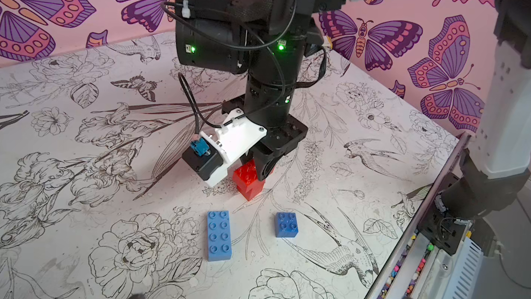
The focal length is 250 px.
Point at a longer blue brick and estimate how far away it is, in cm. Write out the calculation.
Pixel: (218, 234)
Opposite edges: (219, 211), (219, 260)
Size in the image = 260 - 211 = 49 px
Real size ~ 6.6 cm
Distance = focal length * real size / size in the image = 250 * 6.6 / 49 = 33.7 cm
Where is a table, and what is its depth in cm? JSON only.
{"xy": [42, 220], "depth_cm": 33.2}
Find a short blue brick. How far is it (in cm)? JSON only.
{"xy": [285, 224], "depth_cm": 38.6}
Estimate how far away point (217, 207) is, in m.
0.401
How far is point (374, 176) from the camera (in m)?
0.519
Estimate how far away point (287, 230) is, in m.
0.384
